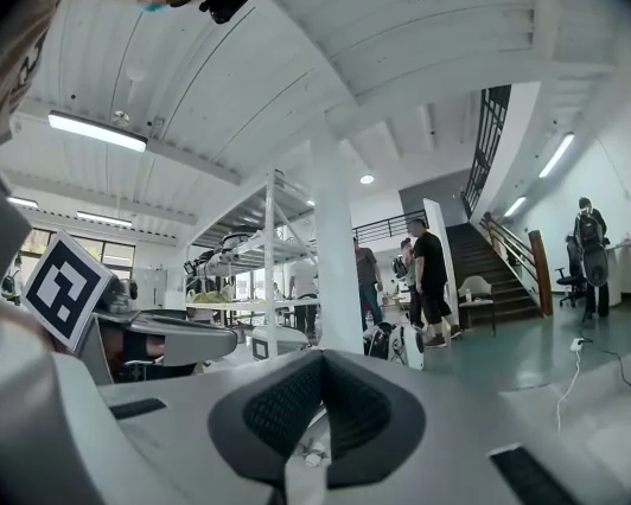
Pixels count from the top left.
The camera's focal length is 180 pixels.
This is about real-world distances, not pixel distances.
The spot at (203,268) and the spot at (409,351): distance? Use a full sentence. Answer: The distance of the spot at (203,268) from the spot at (409,351) is about 1925 millimeters.
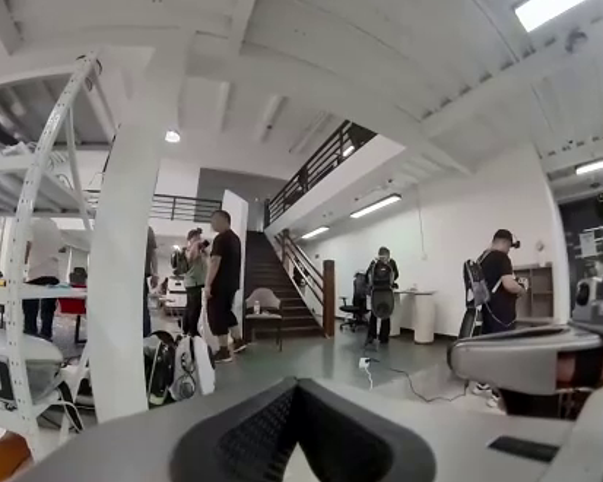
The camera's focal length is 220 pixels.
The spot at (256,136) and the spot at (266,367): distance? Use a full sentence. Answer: The distance of the spot at (256,136) from the spot at (266,367) is about 6207 millimeters.
